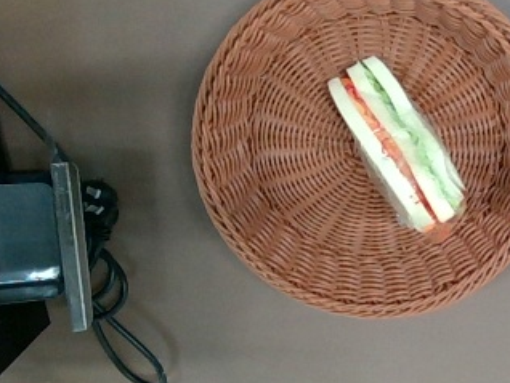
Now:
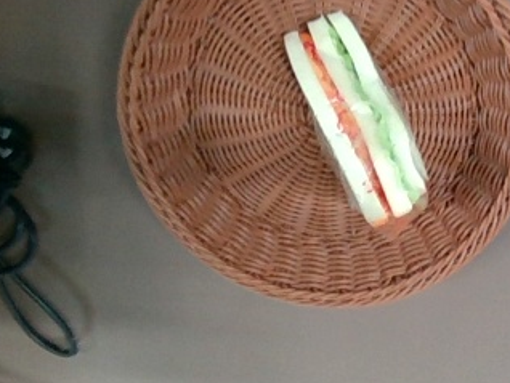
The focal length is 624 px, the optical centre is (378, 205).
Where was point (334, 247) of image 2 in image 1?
[388, 264]
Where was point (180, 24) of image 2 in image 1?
[239, 83]
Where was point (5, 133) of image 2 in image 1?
[97, 194]
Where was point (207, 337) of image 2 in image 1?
[281, 361]
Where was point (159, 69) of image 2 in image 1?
[224, 123]
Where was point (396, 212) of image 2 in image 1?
[441, 218]
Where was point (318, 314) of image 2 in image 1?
[379, 329]
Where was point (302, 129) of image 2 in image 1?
[350, 161]
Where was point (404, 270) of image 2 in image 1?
[454, 276]
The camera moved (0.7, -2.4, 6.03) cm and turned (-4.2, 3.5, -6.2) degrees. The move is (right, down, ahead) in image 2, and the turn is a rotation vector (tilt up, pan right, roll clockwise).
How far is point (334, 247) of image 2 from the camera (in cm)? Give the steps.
Same point in image 1: (388, 264)
Lens distortion: small
Without the rotation = (388, 264) rotated by (4.2, -3.5, 6.2) degrees = (346, 217)
Shift in y = 217 - 247 = -30 px
Pixels from centre = 217 - 205 = 12 px
Depth = (focal length * move down - pixels from centre * move ahead) / shift = (624 * (-2.4) - 12 * 6.03) / (-30) = (-1497.6 - 72.36) / (-30) = -1569.96 / (-30) = 52.3 cm
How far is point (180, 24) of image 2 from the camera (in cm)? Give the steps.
Same point in image 1: (239, 83)
Lens distortion: small
Without the rotation = (239, 83) rotated by (4.2, -3.5, 6.2) degrees = (213, 16)
Shift in x = 213 - 180 = 33 px
Pixels from centre = 213 - 378 = -165 px
Depth = (focal length * move right - pixels from centre * move ahead) / shift = (624 * 0.7 - (-165) * 6.03) / 33 = (436.8 - (-994.95)) / 33 = 1431.75 / 33 = 43.4 cm
